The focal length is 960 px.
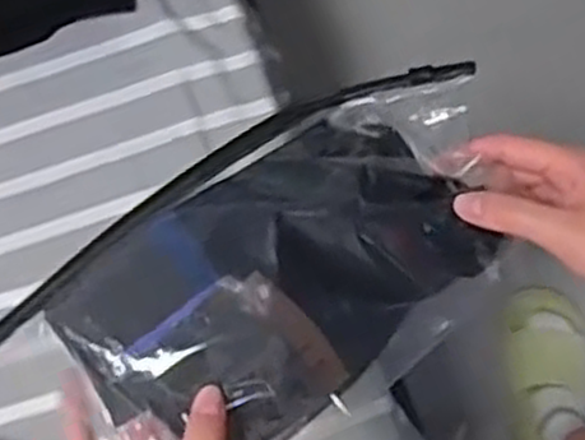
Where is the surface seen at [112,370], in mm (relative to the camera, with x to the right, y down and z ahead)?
(-77, 65, 427)

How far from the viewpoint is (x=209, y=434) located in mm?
423

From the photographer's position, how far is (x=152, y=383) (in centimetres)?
42.8

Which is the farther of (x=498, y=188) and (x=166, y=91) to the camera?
(x=166, y=91)

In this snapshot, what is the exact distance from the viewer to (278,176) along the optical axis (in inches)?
17.74

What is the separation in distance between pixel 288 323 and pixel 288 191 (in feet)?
0.195

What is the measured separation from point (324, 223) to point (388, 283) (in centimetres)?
4.2

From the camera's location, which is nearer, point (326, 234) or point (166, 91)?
point (326, 234)

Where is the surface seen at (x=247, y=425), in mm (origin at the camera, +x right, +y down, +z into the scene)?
(-20, 93, 447)

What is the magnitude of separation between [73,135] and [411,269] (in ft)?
1.426

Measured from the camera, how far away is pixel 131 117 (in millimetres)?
803

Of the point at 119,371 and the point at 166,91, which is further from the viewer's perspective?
the point at 166,91

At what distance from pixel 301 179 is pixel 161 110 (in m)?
0.381

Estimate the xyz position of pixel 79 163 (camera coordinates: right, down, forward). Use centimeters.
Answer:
(-17.5, -4.7, 80.3)

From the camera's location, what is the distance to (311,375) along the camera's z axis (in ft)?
1.452

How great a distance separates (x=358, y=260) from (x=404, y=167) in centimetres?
4.9

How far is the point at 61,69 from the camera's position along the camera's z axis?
82.8 cm

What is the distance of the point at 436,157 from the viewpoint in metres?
0.450

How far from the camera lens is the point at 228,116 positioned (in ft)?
2.632

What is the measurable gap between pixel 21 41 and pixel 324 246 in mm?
479

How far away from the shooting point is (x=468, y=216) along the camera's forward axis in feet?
1.483
